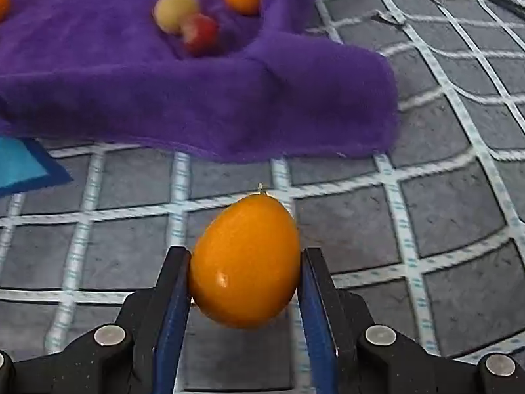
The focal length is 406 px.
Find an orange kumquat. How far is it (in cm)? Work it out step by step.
Pixel: (245, 268)
Edges: (190, 259), (299, 259)
Size in the image = 299 - 190 = 109 px
Actual size ≈ 3.0 cm
Distance = focal length · actual size / size in the image = 406 · 3.0 / 109 = 11.2 cm
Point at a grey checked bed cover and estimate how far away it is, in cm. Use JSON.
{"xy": [434, 209], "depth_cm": 14.0}
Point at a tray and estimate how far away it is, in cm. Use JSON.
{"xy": [119, 110], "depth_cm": 17.7}
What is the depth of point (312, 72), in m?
0.157
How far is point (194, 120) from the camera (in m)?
0.170
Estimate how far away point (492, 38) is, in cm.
21.0
